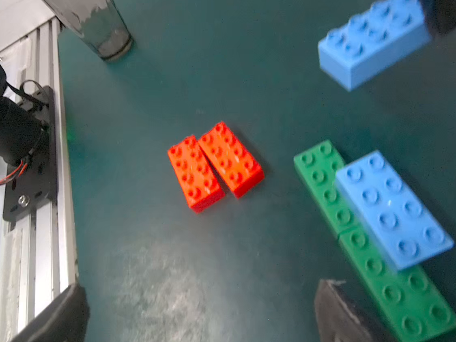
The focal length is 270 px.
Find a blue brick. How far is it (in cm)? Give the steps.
Pixel: (393, 209)
Opposite edges: (366, 229), (415, 195)
Span in pixels = sqrt((415 - 366)^2 + (229 - 195)^2) = 60 px
Real span: about 3.7 cm
Depth = focal length * real span / span in pixels = 270 * 3.7 / 60 = 16.6 cm
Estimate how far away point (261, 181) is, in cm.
25.3
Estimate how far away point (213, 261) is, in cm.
23.3
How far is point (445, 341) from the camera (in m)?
0.166
